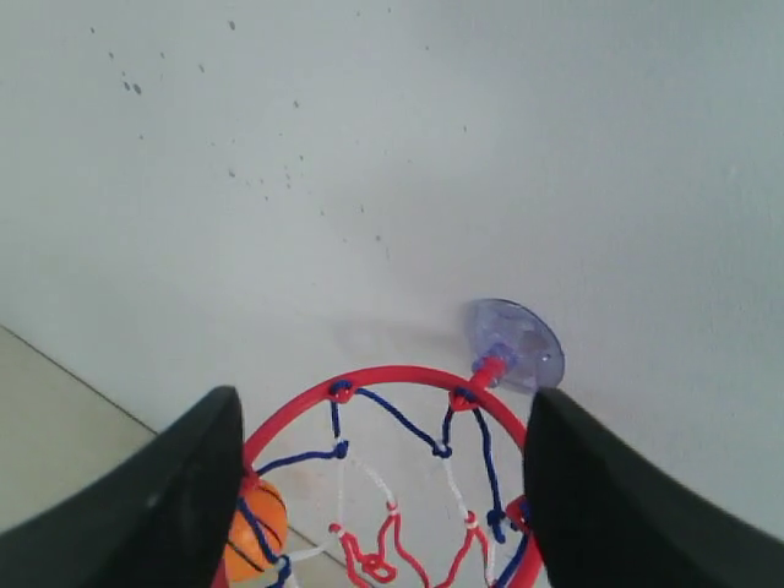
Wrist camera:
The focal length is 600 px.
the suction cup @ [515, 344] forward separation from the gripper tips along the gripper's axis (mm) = 101
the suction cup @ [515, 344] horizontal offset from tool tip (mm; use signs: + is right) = 49
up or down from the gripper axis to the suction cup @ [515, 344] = down
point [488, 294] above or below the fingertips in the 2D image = above
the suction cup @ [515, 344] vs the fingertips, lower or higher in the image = higher
